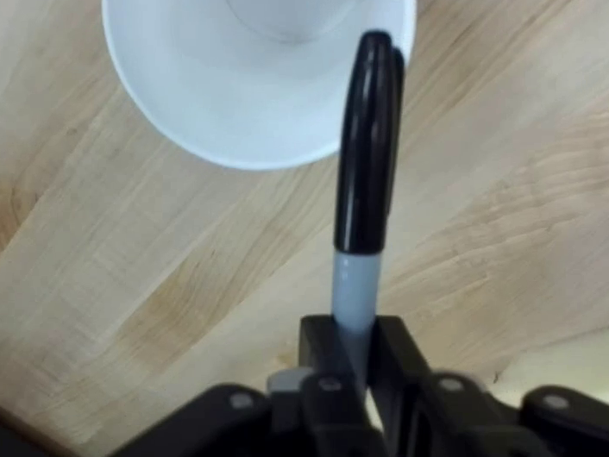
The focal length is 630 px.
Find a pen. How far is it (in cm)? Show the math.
Location: (373, 109)
Edges: (336, 209), (388, 215)
Size in pixels = sqrt((388 - 336)^2 + (215 - 209)^2) = 52 px
Physical size ≈ 1.2 cm
Depth = focal length * physical size / size in pixels = 630 * 1.2 / 52 = 14.5 cm
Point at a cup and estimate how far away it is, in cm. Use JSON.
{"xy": [231, 51], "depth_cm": 24.7}
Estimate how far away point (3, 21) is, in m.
0.304
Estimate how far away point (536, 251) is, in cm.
32.4
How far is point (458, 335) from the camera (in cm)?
36.5
